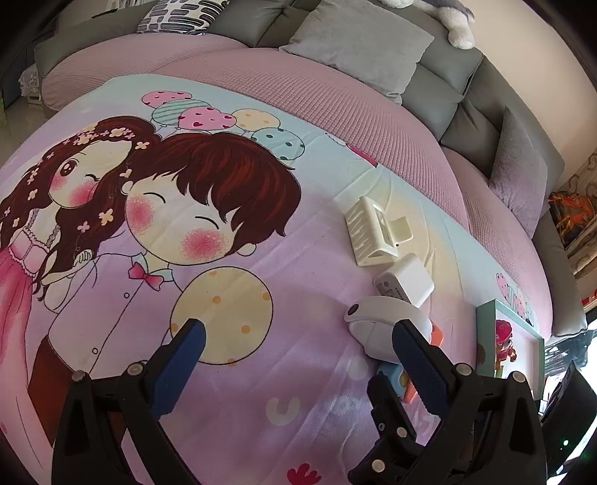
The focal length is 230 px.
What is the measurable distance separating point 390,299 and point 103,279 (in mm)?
187

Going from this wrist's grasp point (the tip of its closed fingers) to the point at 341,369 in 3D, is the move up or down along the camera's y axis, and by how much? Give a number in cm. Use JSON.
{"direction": "down", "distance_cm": 4.2}

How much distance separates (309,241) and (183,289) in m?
0.098

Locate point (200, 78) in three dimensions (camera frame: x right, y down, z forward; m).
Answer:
(-0.169, -0.309, 0.280)

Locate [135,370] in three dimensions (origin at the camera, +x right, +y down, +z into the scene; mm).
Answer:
(-61, 43, 63)

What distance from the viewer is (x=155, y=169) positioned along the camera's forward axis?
0.152m

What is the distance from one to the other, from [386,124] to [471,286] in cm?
34.7

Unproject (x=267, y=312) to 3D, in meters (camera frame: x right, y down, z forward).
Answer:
(-0.019, 0.035, 0.143)

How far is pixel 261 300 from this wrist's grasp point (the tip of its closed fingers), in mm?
28

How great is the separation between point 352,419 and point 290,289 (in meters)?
0.103

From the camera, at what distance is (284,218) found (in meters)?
0.176

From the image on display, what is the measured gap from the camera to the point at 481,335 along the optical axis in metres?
0.195

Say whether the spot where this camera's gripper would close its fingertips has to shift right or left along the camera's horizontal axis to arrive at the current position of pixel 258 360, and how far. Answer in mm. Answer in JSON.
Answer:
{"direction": "left", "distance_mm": 23}

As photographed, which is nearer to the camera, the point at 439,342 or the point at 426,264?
the point at 439,342

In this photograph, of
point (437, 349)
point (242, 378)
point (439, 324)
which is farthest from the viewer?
point (439, 324)

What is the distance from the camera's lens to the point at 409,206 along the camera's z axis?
256mm

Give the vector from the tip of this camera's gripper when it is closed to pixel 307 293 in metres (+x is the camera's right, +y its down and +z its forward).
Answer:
(0.007, -0.009, 0.027)

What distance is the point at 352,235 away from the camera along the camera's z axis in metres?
0.191

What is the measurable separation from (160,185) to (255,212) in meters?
0.080

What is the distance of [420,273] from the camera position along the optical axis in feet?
0.576

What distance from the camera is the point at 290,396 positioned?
123 millimetres

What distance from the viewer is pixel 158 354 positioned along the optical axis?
0.244ft

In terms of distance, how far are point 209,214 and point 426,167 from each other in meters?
0.407

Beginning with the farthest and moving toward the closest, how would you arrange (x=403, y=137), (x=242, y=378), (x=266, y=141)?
(x=403, y=137) → (x=266, y=141) → (x=242, y=378)

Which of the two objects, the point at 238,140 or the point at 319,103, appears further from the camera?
the point at 319,103

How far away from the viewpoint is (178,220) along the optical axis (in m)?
0.145

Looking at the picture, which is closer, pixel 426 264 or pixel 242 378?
pixel 242 378
